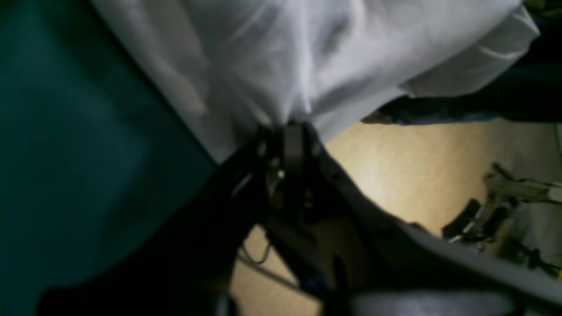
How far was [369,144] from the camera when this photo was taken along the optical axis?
105.9cm

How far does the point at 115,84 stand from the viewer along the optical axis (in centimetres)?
9.5

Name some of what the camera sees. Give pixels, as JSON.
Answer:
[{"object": "T-shirt", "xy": [307, 52]}]

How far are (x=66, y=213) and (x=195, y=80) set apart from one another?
0.075 m

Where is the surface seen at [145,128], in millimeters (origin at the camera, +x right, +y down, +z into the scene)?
(-60, -14, 101)

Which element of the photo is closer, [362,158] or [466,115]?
[466,115]

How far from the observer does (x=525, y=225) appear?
5.180ft

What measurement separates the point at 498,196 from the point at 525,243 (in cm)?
55.5

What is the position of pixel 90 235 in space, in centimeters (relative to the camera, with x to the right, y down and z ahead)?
(-8.2, 3.2, 9.9)

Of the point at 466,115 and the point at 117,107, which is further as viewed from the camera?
the point at 466,115

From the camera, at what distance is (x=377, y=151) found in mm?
1082

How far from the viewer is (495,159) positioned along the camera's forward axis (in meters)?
1.456

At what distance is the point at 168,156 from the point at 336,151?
3.049 feet

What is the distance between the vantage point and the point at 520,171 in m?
1.597

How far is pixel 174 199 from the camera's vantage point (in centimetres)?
11.1

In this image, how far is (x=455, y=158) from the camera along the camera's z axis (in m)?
1.303

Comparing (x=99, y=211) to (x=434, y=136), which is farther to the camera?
(x=434, y=136)

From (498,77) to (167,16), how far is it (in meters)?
0.835
